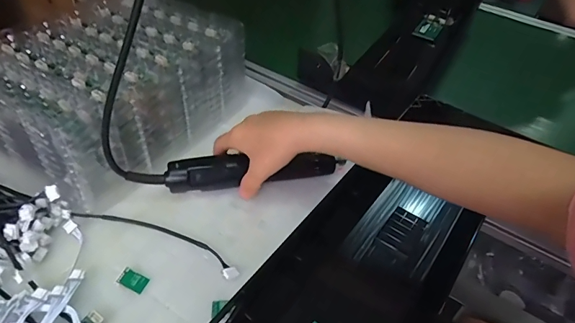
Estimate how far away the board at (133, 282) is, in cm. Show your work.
Edges: (120, 274), (145, 287)
Physical size across the view ≈ 2.6 cm
Size in the image = √((145 - 120)² + (287 - 274)²) = 28 px
Focal length ≈ 410 px
Depth = focal length × physical size / size in the image = 410 × 2.6 / 28 = 38.1 cm
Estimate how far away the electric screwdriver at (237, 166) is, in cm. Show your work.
Edges: (165, 184), (345, 161)
Physical size across the view ≈ 21.4 cm
Size in the image = √((345 - 165)² + (184 - 161)²) = 181 px
Depth = focal length × physical size / size in the image = 410 × 21.4 / 181 = 48.5 cm
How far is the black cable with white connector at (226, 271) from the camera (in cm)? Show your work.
Edges: (73, 212), (235, 277)
Physical size across the view ≈ 17.9 cm
Size in the image = √((235 - 73)² + (277 - 212)²) = 175 px
Depth = focal length × physical size / size in the image = 410 × 17.9 / 175 = 41.9 cm
